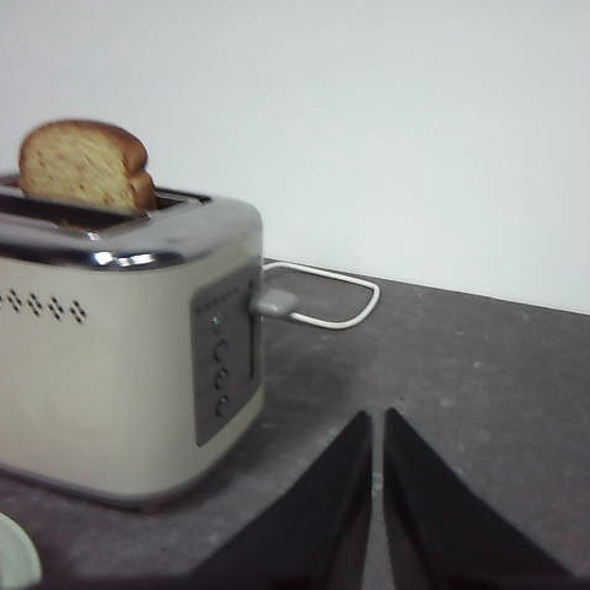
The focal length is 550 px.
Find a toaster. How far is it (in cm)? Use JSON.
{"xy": [121, 359], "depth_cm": 30.5}
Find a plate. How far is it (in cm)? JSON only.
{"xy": [0, 541], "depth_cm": 30.2}
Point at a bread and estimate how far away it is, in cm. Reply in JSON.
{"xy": [74, 160], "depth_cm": 38.6}
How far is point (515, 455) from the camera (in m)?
0.447
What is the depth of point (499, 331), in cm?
66.2
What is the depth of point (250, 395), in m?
0.407
